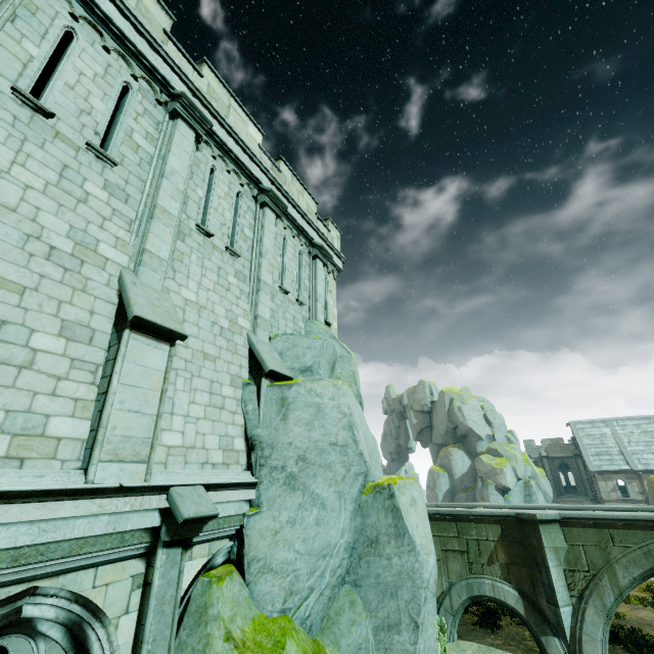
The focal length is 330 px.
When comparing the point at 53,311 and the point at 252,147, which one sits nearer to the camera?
the point at 53,311

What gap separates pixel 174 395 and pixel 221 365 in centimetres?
138

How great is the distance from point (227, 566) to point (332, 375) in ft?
17.6

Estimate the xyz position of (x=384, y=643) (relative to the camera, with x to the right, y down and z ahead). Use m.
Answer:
(1.09, 5.96, 6.16)

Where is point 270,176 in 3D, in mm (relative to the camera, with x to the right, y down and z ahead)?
(-1859, -4941, 10719)

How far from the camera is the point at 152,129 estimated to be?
7191 millimetres

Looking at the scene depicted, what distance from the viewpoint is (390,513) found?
7.07 meters

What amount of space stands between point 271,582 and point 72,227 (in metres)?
6.93

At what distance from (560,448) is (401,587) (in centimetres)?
4828

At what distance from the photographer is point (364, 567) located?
674cm

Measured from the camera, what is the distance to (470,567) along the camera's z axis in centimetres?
1419

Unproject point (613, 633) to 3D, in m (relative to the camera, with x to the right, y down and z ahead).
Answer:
(11.75, 12.55, 13.41)

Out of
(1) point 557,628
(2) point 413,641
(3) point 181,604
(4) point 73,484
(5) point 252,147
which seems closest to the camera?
(4) point 73,484

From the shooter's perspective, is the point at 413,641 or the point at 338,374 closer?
the point at 413,641

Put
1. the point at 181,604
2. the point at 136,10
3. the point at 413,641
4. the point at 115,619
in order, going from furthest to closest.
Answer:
the point at 136,10 > the point at 413,641 > the point at 181,604 > the point at 115,619

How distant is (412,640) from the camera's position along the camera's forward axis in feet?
20.0

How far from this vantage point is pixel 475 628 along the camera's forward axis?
14.7 meters

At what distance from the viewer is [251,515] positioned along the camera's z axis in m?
6.29

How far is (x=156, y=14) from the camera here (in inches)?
309

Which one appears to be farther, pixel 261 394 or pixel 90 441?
pixel 261 394

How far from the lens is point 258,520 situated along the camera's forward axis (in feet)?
20.6

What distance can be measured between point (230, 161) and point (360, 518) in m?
9.86

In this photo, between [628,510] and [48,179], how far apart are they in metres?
23.0
